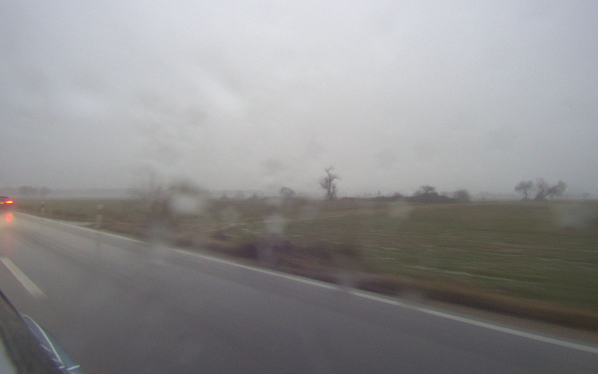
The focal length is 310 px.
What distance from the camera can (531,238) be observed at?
1801 centimetres

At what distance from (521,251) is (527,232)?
10203 mm

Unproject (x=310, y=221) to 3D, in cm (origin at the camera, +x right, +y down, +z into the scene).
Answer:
(153, 331, 3015)

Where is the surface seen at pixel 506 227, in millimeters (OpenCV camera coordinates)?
(17340, 3264, 25364)

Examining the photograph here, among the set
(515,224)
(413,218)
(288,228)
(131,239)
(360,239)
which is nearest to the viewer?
(131,239)

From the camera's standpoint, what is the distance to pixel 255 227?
2388 centimetres

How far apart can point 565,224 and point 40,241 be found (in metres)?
37.9

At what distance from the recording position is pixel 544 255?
12967 mm

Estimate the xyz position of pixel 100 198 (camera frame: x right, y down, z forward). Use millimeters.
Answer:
(-9691, 593, 15500)

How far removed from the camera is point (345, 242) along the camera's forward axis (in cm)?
1694

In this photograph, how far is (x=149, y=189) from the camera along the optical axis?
19.0 metres

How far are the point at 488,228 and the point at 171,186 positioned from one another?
24.0 meters

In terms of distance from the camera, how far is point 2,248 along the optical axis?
861 centimetres

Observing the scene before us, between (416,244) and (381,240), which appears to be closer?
(416,244)

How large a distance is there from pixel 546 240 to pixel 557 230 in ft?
23.5

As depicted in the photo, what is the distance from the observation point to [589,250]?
46.8ft

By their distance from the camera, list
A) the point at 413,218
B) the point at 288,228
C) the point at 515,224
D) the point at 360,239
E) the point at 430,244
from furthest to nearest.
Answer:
1. the point at 413,218
2. the point at 515,224
3. the point at 288,228
4. the point at 360,239
5. the point at 430,244

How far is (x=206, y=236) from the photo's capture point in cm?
1970

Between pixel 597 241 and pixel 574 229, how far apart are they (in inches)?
351

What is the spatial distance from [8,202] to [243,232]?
67.7ft

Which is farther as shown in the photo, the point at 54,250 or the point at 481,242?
the point at 481,242

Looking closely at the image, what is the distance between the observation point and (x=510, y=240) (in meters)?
17.5

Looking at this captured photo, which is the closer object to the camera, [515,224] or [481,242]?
[481,242]
